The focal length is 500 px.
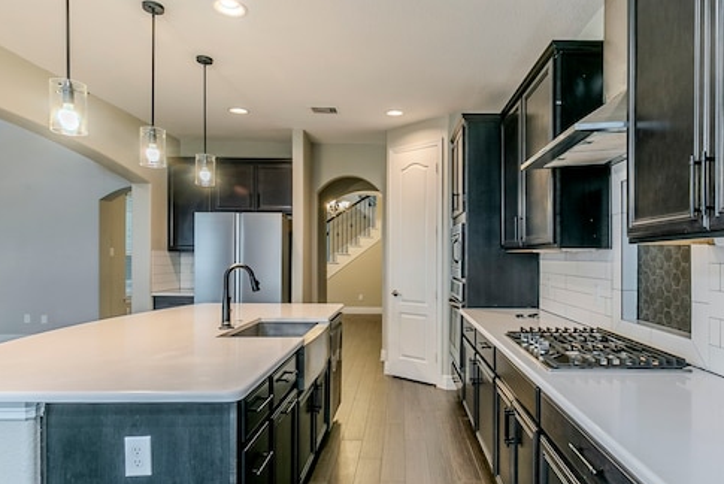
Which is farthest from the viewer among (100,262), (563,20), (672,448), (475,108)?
(100,262)

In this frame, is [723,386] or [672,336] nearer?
[723,386]

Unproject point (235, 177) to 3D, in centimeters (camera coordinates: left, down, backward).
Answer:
(152, -78, -625)

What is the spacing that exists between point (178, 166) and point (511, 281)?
4.29m

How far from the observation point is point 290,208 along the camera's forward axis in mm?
6129

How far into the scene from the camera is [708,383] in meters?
1.53

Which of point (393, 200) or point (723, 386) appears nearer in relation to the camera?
point (723, 386)

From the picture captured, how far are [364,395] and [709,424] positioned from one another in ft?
12.6

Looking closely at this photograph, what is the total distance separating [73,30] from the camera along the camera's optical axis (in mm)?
3504

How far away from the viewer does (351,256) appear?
1213cm

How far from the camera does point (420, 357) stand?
5.23 metres

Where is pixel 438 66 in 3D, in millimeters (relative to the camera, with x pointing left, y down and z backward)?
(-598, -1348, -3892)

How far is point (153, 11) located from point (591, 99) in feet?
8.43

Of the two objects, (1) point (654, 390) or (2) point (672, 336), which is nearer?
(1) point (654, 390)

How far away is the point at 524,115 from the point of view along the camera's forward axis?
3208 millimetres

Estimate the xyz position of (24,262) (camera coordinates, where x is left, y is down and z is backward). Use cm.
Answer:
(491, 31, -773)

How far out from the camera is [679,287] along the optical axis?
2.01 metres

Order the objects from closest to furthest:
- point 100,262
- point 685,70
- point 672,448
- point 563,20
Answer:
point 672,448
point 685,70
point 563,20
point 100,262

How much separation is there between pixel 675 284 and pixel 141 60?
3.90 metres

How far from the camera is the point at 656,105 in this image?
4.77 feet

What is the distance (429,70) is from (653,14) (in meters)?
2.60

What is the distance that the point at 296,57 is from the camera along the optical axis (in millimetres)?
3817

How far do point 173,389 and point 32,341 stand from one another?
4.16 feet
